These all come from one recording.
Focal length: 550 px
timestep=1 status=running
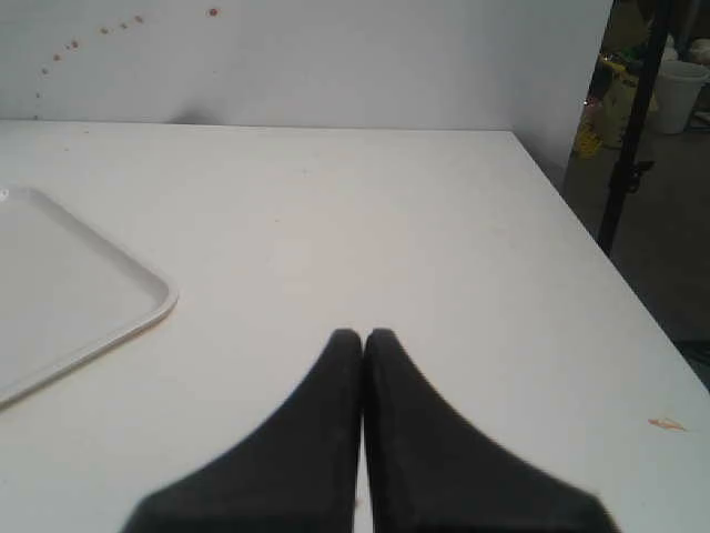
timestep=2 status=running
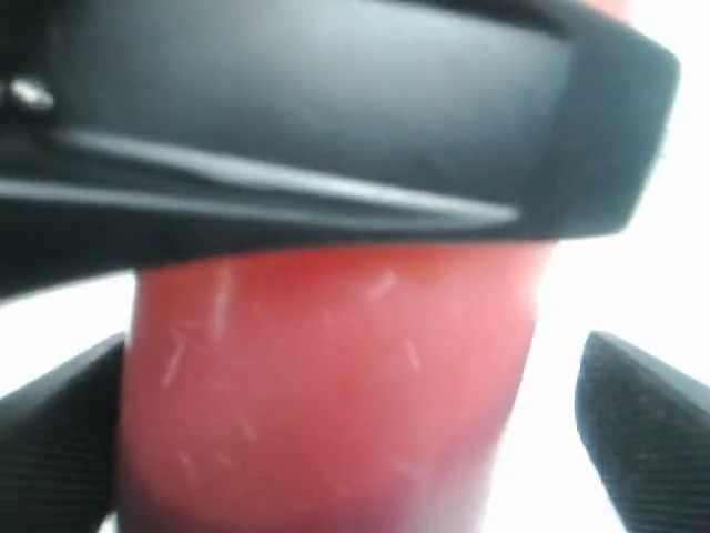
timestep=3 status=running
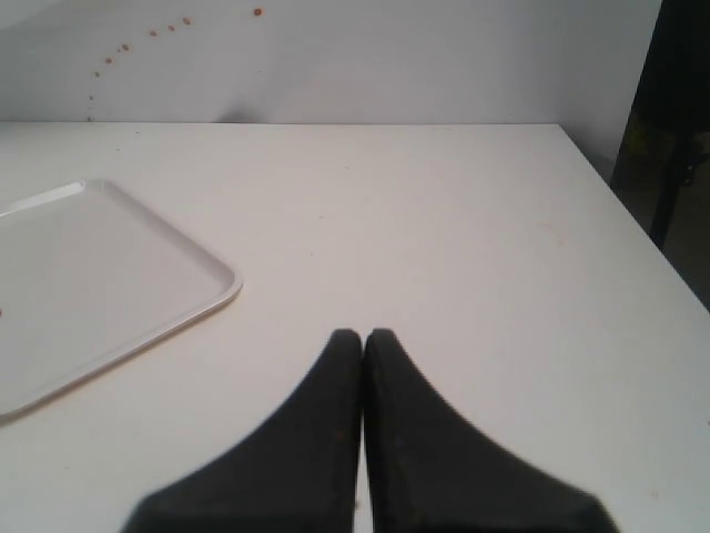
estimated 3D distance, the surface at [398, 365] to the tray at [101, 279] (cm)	40.3
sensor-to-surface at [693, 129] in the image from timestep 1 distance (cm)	272.1
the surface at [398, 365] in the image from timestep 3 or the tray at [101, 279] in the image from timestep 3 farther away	tray at [101, 279] in the image from timestep 3
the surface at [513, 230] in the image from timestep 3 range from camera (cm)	50.8
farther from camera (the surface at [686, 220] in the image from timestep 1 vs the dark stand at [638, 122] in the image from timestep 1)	surface at [686, 220] in the image from timestep 1
